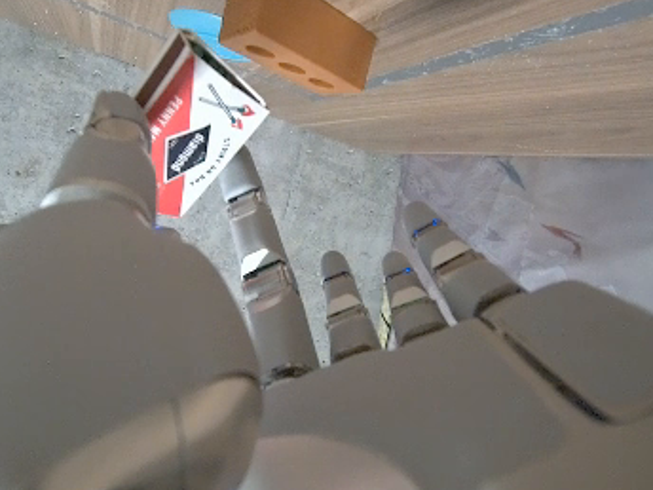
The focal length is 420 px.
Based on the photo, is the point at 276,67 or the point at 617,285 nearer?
the point at 276,67

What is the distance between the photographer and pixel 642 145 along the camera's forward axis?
40.4cm

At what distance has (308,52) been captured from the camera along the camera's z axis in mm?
283

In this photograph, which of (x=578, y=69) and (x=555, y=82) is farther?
(x=555, y=82)

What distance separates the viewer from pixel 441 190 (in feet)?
2.230

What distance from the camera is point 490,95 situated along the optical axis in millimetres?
379

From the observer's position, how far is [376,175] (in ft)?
2.858

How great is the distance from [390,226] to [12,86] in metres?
0.697

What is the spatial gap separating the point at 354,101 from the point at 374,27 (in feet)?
0.662

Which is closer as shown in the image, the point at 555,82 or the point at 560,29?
the point at 560,29

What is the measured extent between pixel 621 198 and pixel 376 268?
512mm

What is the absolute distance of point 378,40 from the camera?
1.052 ft

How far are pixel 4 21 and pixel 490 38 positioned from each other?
65.1 cm

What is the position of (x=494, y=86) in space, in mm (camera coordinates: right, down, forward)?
(134, -118, 355)

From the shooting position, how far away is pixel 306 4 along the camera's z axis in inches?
10.76

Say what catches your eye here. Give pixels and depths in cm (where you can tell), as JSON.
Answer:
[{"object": "rectangular wooden block", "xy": [295, 31], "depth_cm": 27.4}, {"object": "red-and-white cardboard match box", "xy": [202, 128]}]

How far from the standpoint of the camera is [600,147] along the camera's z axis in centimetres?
44.1

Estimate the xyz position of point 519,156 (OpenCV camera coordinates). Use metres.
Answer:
(0.246, -0.105, 0.569)
